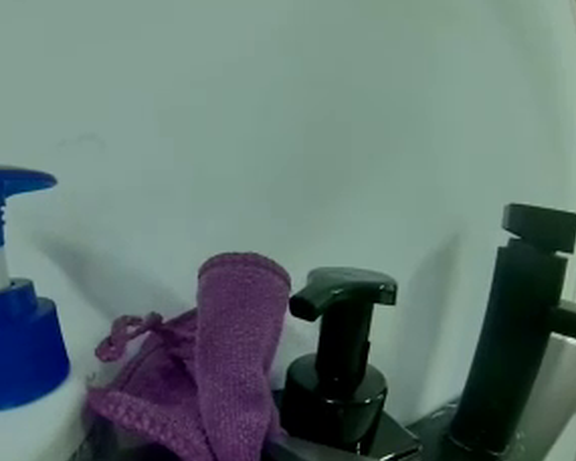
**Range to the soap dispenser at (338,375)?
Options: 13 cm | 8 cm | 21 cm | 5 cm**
13 cm

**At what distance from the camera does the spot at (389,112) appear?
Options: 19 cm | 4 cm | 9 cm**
19 cm

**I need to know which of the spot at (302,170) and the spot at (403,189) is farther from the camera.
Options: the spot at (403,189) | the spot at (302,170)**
the spot at (403,189)

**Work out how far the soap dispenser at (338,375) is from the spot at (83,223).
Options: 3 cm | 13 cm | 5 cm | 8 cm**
13 cm

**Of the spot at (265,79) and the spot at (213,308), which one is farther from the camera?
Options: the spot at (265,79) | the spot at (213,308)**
the spot at (265,79)

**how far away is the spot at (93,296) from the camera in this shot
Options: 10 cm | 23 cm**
10 cm

